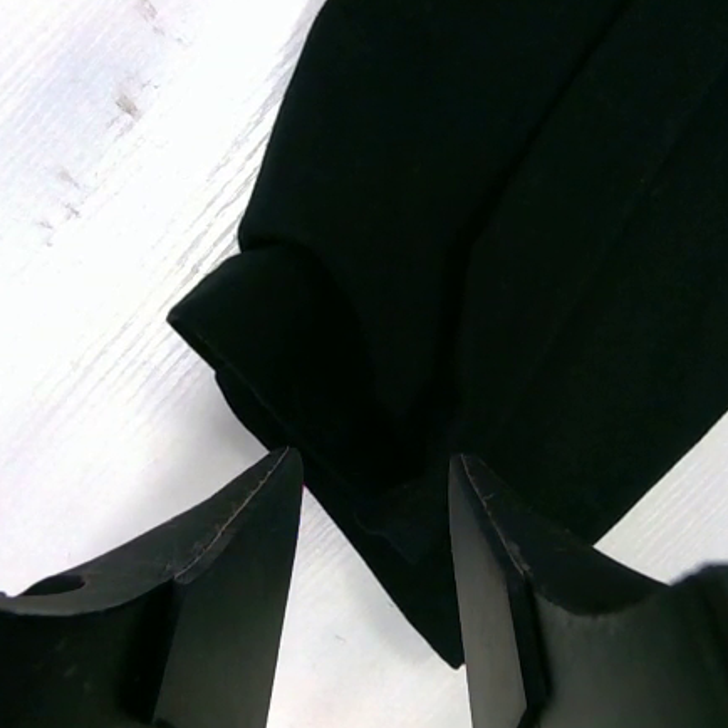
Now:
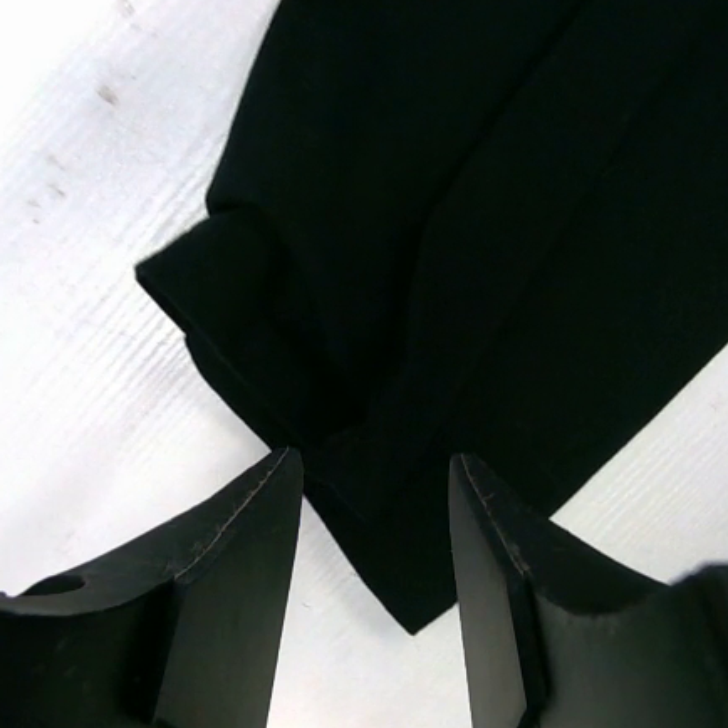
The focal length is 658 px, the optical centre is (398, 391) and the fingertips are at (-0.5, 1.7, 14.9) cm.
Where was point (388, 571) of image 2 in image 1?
[433, 608]
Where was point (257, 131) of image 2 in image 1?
[296, 158]
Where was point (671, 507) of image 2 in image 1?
[709, 527]
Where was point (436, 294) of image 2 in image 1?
[481, 324]
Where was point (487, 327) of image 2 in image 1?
[532, 358]
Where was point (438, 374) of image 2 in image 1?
[483, 407]
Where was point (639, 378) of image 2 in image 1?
[684, 403]
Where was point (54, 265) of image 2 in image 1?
[69, 292]
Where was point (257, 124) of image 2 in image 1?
[295, 151]
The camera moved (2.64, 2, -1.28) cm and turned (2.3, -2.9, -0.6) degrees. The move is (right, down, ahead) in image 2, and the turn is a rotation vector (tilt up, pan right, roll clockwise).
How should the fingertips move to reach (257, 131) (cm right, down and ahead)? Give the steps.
Same point in image 1: (296, 158)
Lens distortion: small
Without the rotation = (296, 158) rotated by (-2.3, 2.9, 0.6) degrees = (333, 188)
Disparity in x = 333 - 257 = 76 px
Pixels from centre = 333 - 398 = -65 px
Depth = (focal length * move right - pixels from centre * move ahead) / disparity = (658 * 2.64 - (-65) * (-1.28)) / 76 = (1737.12 - 83.2) / 76 = 1653.92 / 76 = 21.8 cm
Right of the camera = (x - centre x) * depth / focal length = (257 - 398) * 21.8 / 658 = -4.7 cm
Down from the camera = (y - centre y) * depth / focal length = (131 - 391) * 21.8 / 658 = -8.6 cm
From the fingertips = (right, down, depth) - fingertips = (-4.7, -8.6, 21.8) - (-0.5, 1.7, 14.9) = (-4.2, -10.3, 6.9) cm
Is that point where the fingertips would close? no
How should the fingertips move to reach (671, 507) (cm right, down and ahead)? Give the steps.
Same point in image 1: (709, 527)
Lens distortion: small
Without the rotation = (709, 527) rotated by (-2.3, 2.9, 0.6) degrees = (752, 562)
Disparity in x = 752 - 671 = 81 px
Pixels from centre = 752 - 398 = 354 px
Depth = (focal length * move right - pixels from centre * move ahead) / disparity = (658 * 2.64 - 354 * (-1.28)) / 81 = (1737.12 - (-453.12)) / 81 = 2190.24 / 81 = 27.0 cm
Right of the camera = (x - centre x) * depth / focal length = (671 - 398) * 27.0 / 658 = 11.2 cm
Down from the camera = (y - centre y) * depth / focal length = (507 - 391) * 27.0 / 658 = 4.8 cm
From the fingertips = (right, down, depth) - fingertips = (11.2, 4.8, 27.0) - (-0.5, 1.7, 14.9) = (11.7, 3.1, 12.1) cm
Is that point where the fingertips would close? no
